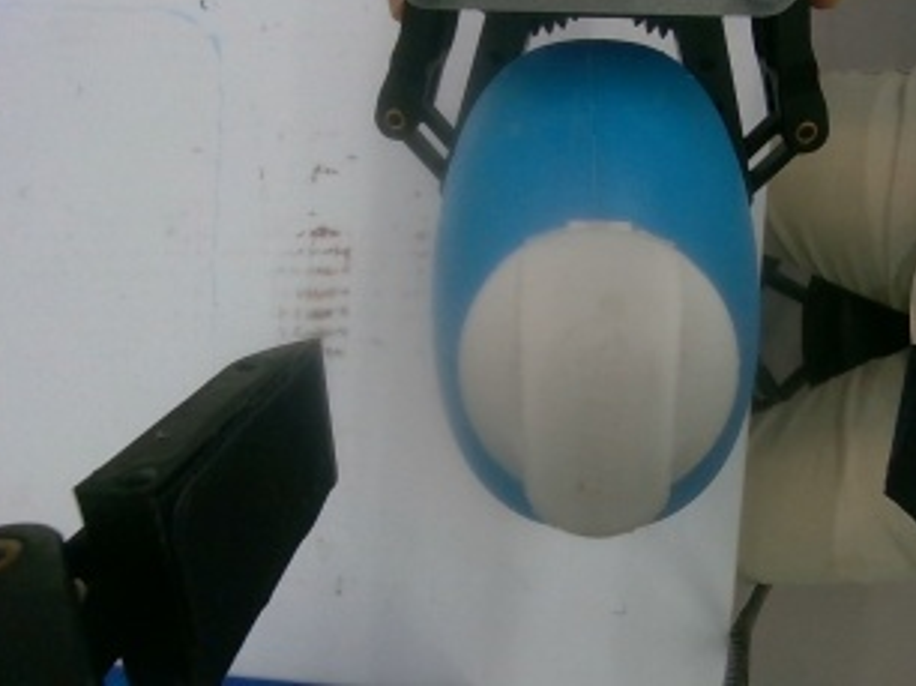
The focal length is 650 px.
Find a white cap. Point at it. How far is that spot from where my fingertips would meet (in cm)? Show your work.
Where the fingertips would meet: pixel (600, 370), depth ≈ 11.4 cm
White cap: pixel (600, 402), depth ≈ 7.9 cm
Ahead = object depth - fingertip depth = 7.9 - 11.4 = -3.5 cm
Right of the fingertips ≈ -0.3 cm
Down from the fingertips ≈ 0.2 cm
Total distance = √(ahead² + right² + down²) = √((-3.5)² + (-0.3)² + 0.2²) = 3.5 cm
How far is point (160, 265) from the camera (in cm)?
37.2
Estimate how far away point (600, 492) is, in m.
0.084
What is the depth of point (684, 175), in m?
0.099
